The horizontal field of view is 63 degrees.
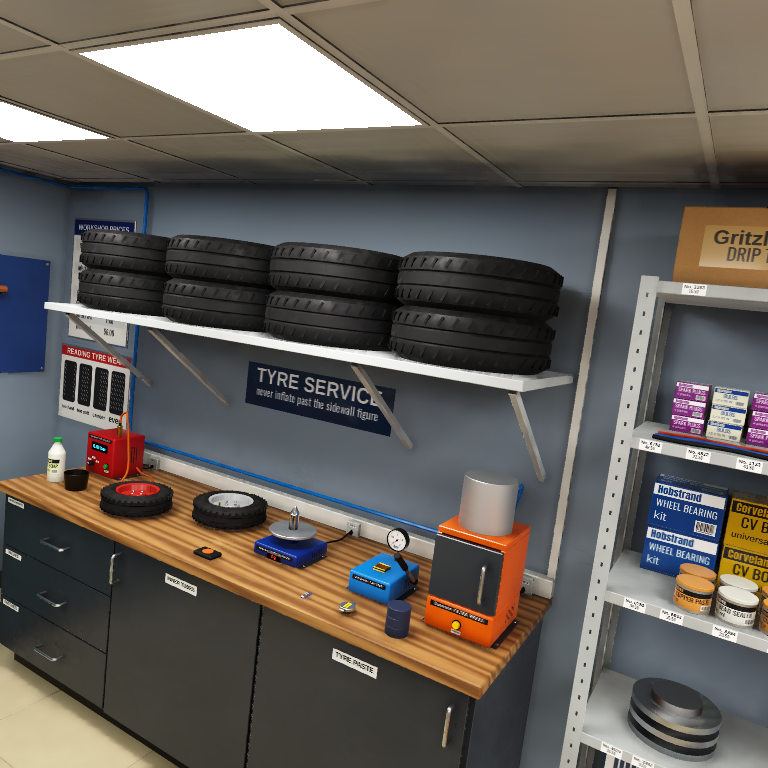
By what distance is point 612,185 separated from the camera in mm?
2113

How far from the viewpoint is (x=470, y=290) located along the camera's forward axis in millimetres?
1827

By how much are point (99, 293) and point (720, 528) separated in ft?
8.060

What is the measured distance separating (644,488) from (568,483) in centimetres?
24.9

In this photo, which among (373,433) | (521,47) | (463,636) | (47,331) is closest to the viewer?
(521,47)

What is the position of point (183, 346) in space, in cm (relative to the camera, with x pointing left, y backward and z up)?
(101.6, -318.8, 19.0)

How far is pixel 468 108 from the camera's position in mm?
1514

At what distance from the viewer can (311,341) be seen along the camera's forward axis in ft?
6.991

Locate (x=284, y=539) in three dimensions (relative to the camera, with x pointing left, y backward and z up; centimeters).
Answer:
(37.8, -239.2, -59.1)

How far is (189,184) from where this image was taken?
122.74 inches

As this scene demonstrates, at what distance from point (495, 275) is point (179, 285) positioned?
125.2 cm

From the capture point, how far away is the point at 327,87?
146.2 cm

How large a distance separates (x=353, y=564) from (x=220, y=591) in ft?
1.610

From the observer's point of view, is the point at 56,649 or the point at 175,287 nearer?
the point at 175,287

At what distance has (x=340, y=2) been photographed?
41.34 inches

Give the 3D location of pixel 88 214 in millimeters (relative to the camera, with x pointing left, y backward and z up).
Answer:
(1651, -3516, 947)

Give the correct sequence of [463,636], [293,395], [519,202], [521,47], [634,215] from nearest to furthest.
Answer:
[521,47]
[463,636]
[634,215]
[519,202]
[293,395]

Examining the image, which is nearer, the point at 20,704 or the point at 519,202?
the point at 519,202

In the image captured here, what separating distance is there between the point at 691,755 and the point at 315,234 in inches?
89.49

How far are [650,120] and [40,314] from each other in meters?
3.305

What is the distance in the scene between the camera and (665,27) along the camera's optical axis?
3.314 ft

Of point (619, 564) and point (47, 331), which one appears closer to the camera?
point (619, 564)

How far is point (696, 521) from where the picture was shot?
1876 millimetres
